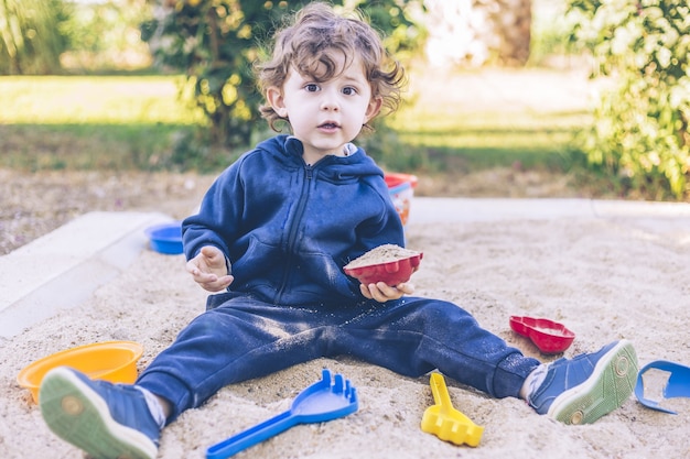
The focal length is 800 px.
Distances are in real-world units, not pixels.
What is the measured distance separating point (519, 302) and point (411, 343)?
0.75m

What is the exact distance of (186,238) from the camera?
223cm

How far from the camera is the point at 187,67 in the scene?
4.98 m

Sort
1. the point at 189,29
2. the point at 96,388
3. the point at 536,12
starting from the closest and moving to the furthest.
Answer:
the point at 96,388 < the point at 189,29 < the point at 536,12

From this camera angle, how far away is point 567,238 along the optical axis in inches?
139

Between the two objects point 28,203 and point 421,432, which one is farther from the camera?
point 28,203

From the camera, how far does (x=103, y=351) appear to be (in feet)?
6.98

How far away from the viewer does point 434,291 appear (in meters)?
2.84

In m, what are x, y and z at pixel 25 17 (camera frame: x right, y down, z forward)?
(-3.29, -2.19, 8.21)

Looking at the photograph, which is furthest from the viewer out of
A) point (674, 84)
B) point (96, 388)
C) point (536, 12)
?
point (536, 12)

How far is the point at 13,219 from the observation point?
375 centimetres

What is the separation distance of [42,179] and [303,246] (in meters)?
2.92

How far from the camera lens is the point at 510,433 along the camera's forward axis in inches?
69.5

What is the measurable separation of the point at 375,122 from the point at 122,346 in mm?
2739

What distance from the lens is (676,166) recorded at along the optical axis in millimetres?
4168

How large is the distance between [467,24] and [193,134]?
523cm

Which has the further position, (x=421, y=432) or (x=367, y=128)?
(x=367, y=128)

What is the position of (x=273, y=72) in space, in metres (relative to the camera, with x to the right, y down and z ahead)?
(-0.21, -0.46, 2.32)

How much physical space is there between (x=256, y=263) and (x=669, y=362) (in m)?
1.14

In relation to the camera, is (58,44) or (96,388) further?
(58,44)

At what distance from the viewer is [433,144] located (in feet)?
19.3

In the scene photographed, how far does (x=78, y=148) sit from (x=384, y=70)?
3654 mm

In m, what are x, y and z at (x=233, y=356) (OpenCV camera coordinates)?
(-0.28, 0.32, 2.00)
